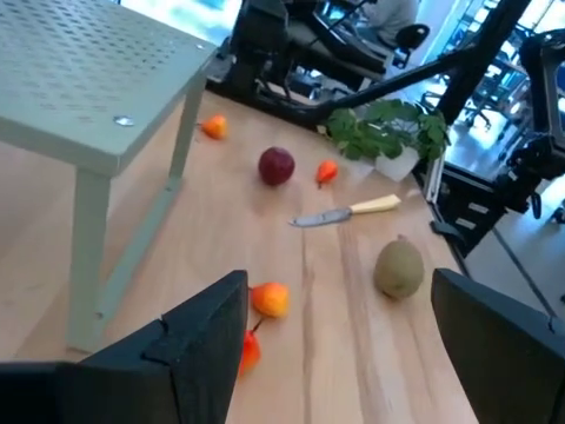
Work out how far the spot at pixel <268, 71> is from the spot at pixel <449, 57>. Give it in centimeters.
=> 31.3
Work out how far the spot at pixel <13, 279> is from the kiwi near <400, 267>. Give it in centimeters.
=> 32.6
Work out how far the spot at pixel <434, 337> is from the spot at pixel <112, 70>. Give it in centimeters.
=> 36.1
Work out how far the spot at pixel <64, 18> is from the spot at pixel <48, 154>. Give it in centimeters.
=> 15.1
Ranking the spot at pixel <268, 71> and the kiwi near <400, 267> by distance from the camera, which comes out farther?
=> spot at pixel <268, 71>
How much more distant from the viewpoint is the spot at pixel <13, 279> than the spot at pixel <48, 154> (centimeters)?
=> 10.6
Range to the spot at pixel <64, 18> (centimeters)?
=> 26.0
What's the depth of the spot at pixel <449, 57> in this frame (centimeters)?
=> 63.8
